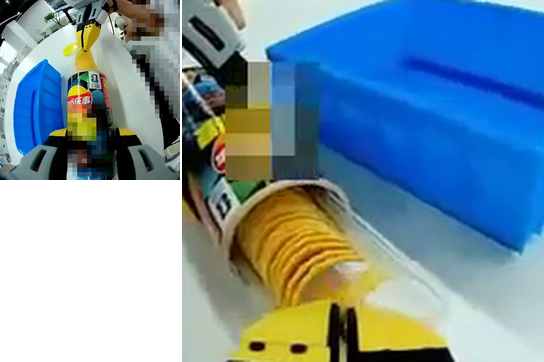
Seen from the camera, the blue box located at (480, 102) lies at a depth of 0.311 metres.
The z-distance from the camera to the chips located at (298, 239) is 0.155 metres.
The chips located at (298, 239) lies at a distance from the blue box located at (480, 102) of about 0.216 metres.
The direct distance between the spot at pixel (411, 209) and the spot at pixel (541, 10) works out to 0.413 metres.
